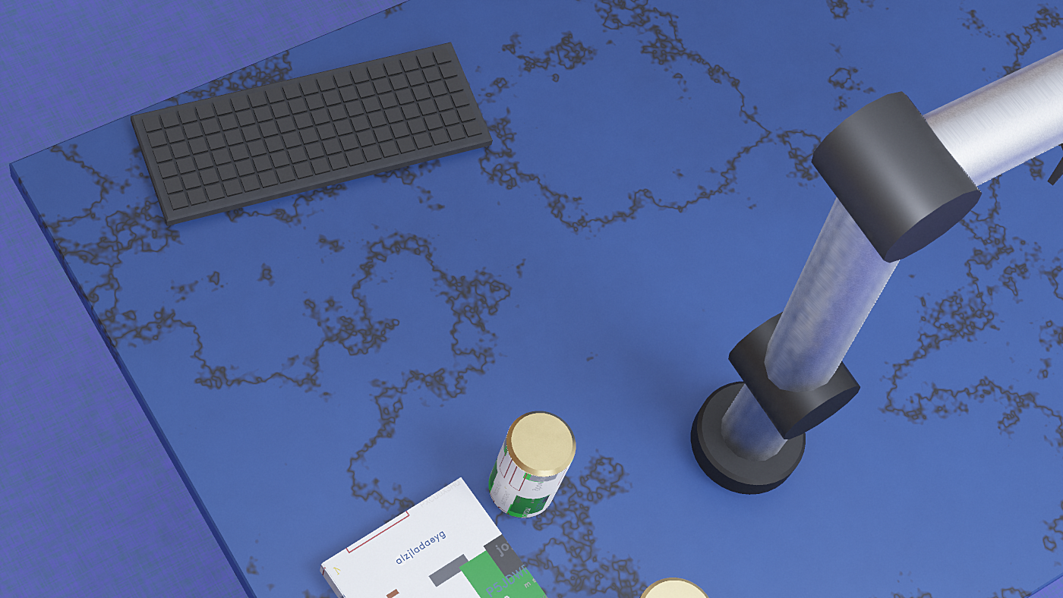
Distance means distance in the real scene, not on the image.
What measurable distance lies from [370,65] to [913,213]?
0.855 m

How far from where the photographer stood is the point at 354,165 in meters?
2.013

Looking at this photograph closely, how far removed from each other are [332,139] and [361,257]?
0.448 feet

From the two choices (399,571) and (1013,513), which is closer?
(399,571)

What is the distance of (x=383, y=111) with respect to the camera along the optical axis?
80.69 inches

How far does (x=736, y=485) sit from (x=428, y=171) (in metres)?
0.467

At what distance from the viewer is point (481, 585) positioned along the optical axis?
5.990ft

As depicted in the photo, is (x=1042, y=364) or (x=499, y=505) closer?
(x=499, y=505)

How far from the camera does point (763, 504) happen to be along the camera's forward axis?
6.354 feet

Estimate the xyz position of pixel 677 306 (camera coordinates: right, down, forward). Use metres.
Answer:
(0.154, 0.008, 2.021)

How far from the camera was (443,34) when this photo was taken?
2.123 m

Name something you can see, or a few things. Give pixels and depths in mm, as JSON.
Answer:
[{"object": "keyboard", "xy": [308, 133], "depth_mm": 2019}]

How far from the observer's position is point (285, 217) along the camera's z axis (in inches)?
78.33

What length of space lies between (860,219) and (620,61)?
2.571 ft

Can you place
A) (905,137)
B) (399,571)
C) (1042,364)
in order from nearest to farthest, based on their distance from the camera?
(905,137) < (399,571) < (1042,364)

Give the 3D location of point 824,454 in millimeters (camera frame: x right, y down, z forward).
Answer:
(301, 160, 1973)

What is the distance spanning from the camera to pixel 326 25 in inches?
115.75

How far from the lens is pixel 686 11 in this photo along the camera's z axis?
86.37 inches
